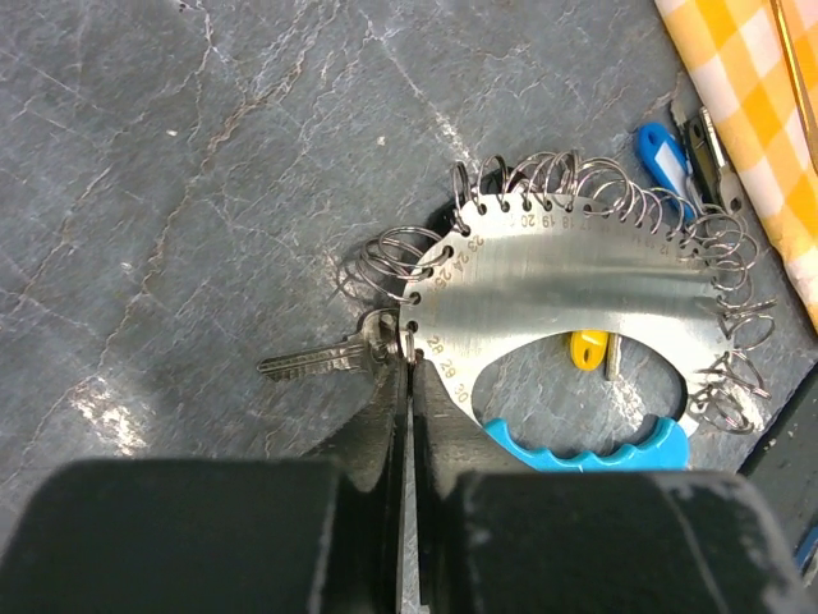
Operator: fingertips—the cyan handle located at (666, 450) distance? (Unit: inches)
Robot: 5.1 inches
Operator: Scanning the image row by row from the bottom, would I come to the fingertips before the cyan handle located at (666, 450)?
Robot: no
